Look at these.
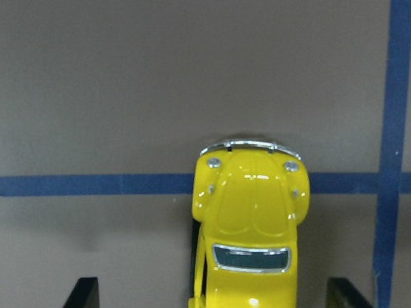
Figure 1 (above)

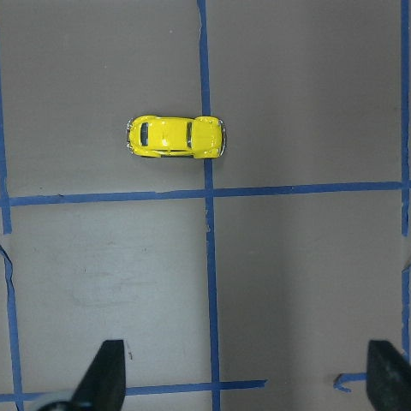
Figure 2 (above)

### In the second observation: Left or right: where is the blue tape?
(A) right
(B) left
B

